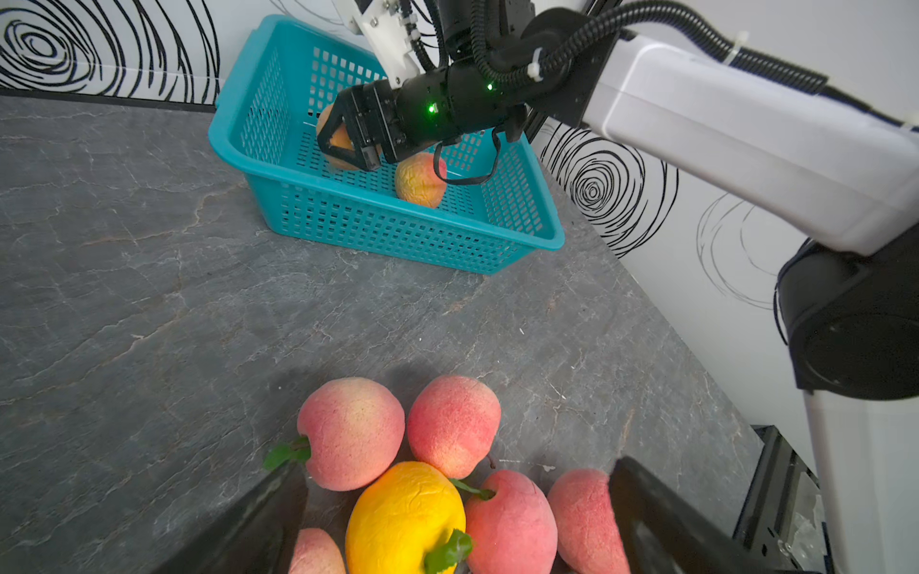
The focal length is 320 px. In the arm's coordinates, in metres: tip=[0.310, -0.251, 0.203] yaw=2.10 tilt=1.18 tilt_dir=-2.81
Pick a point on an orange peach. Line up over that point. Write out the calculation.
Orange peach: at (340, 144)
Spot straight below the gripper: (353, 520)
Error right in the image ~ -0.081 m
Error up in the image ~ 0.306 m
Image right, in the arm's axes = (cos(yaw), sin(yaw)) = (cos(2.10), sin(2.10)) = (-0.505, 0.863)
Image up, in the arm's axes = (-sin(yaw), cos(yaw)) = (-0.863, -0.505)
Move = error right * image right + error up * image up = -0.081 * (-0.505, 0.863) + 0.306 * (-0.863, -0.505) = (-0.223, -0.224) m
Goal = tip + move = (0.310, -0.251) + (-0.223, -0.224) = (0.087, -0.475) m
Length of the move = sqrt((-0.223)**2 + (-0.224)**2) = 0.316 m
Lined up to begin with (within 0.02 m)? 0.316 >= 0.02, so no
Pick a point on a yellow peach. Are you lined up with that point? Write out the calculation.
Yellow peach: at (405, 517)
Spot straight below the gripper: (353, 520)
Error right in the image ~ 0.027 m
Error up in the image ~ 0.000 m
Image right, in the arm's axes = (cos(yaw), sin(yaw)) = (cos(2.10), sin(2.10)) = (-0.505, 0.863)
Image up, in the arm's axes = (-sin(yaw), cos(yaw)) = (-0.863, -0.505)
Move = error right * image right + error up * image up = 0.027 * (-0.505, 0.863) + 0.000 * (-0.863, -0.505) = (-0.014, 0.023) m
Goal = tip + move = (0.310, -0.251) + (-0.014, 0.023) = (0.296, -0.228) m
Length of the move = sqrt((-0.014)**2 + 0.023**2) = 0.027 m
Lined up (within 0.02 m)? 0.027 >= 0.02, so no
